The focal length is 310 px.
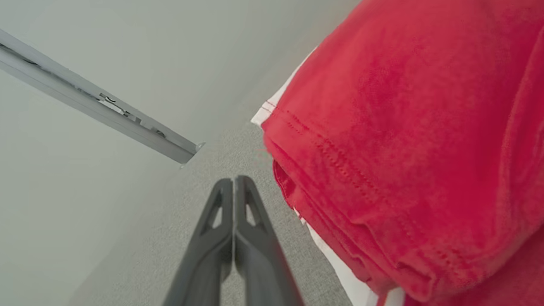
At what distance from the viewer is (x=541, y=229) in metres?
0.14

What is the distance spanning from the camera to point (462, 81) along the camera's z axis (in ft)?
0.47

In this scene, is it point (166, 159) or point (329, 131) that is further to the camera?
point (166, 159)

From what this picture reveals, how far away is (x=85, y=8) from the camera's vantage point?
1.851 ft

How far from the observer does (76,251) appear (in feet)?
3.03

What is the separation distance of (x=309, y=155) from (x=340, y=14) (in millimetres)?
284

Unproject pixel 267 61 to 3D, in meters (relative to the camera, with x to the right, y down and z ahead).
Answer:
(-0.012, -0.207, 0.707)

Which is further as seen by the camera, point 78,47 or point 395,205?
point 78,47

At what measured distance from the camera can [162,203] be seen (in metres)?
0.46

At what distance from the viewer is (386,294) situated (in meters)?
0.16

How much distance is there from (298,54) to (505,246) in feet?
1.08

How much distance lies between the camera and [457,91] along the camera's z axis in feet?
0.47

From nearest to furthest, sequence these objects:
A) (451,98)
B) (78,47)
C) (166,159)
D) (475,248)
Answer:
1. (475,248)
2. (451,98)
3. (78,47)
4. (166,159)

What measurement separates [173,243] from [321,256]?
0.711 feet

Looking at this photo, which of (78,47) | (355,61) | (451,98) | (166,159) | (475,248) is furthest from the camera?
(166,159)

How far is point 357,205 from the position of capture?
0.455 feet

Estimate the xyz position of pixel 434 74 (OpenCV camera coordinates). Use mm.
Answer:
(72, -35, 148)

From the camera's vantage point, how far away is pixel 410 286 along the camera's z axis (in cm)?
12.0

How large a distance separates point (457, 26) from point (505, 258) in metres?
0.10

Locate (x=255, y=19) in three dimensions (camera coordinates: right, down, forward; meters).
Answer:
(-0.037, -0.279, 0.649)

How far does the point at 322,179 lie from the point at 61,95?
71.5 cm

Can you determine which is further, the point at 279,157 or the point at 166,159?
the point at 166,159

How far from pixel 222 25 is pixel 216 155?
0.35 metres
